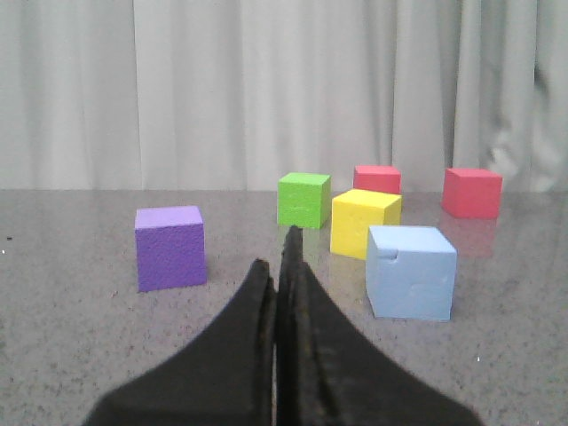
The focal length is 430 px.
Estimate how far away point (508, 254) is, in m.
0.50
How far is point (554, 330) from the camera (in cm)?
34.4
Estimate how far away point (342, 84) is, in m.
0.74
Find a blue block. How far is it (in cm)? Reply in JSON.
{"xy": [411, 259], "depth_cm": 34.6}
